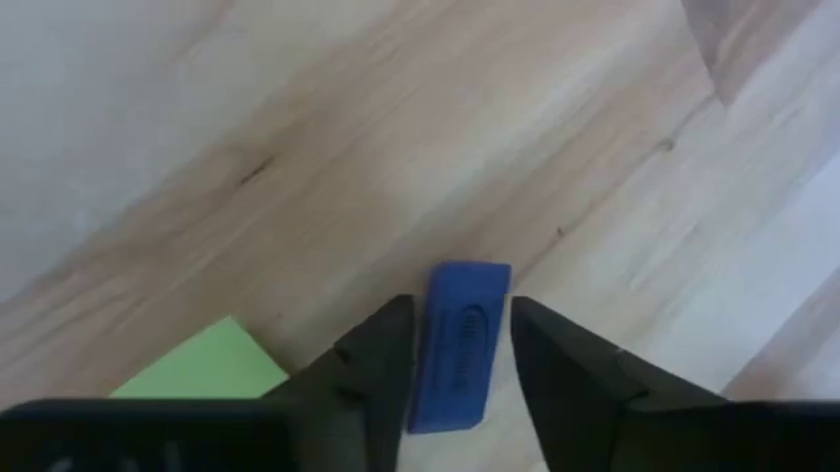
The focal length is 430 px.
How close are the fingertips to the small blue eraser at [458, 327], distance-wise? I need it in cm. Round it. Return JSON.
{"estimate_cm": 1}
